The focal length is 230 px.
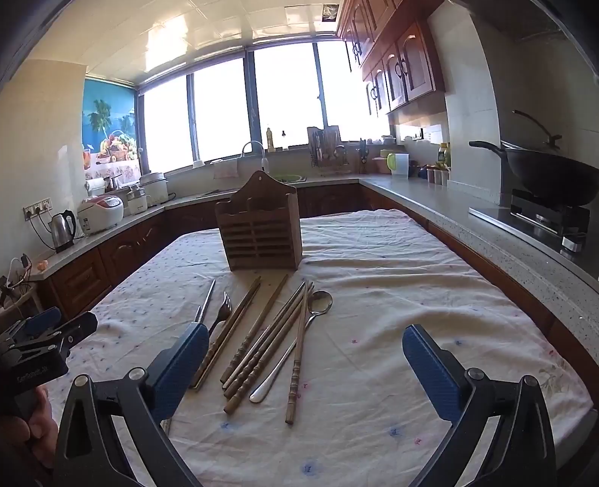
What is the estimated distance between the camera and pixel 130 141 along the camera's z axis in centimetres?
183.0

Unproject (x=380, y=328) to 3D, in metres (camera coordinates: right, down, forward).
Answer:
(0.095, 0.099, 0.248)

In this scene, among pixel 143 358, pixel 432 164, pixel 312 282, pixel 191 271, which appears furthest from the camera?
pixel 432 164

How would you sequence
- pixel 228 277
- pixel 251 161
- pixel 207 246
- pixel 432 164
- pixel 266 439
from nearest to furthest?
pixel 266 439
pixel 228 277
pixel 207 246
pixel 432 164
pixel 251 161

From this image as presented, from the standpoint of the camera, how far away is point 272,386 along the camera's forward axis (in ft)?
0.625

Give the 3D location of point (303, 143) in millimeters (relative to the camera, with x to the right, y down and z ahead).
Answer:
(30, -940, 2055)

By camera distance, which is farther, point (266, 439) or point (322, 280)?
point (322, 280)

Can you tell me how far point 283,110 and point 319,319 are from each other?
7.161 feet

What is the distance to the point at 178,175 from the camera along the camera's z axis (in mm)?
2036

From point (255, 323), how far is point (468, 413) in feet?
0.888

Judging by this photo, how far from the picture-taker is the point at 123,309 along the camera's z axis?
0.336 meters

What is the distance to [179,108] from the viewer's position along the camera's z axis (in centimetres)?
194.4

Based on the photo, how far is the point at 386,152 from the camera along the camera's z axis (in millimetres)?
1710

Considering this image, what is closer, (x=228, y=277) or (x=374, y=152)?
(x=228, y=277)

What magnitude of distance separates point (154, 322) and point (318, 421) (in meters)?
0.289

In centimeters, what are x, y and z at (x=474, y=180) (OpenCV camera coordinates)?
(66.9, -25.3, 68.4)

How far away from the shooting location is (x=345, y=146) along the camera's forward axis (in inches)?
67.57

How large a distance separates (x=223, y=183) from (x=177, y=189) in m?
0.530

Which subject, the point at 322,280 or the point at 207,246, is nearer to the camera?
the point at 322,280

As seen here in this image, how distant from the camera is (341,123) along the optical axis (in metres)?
1.984

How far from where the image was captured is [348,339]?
0.242 meters

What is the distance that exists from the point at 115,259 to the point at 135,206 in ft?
2.081

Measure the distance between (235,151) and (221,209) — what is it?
1.952 meters
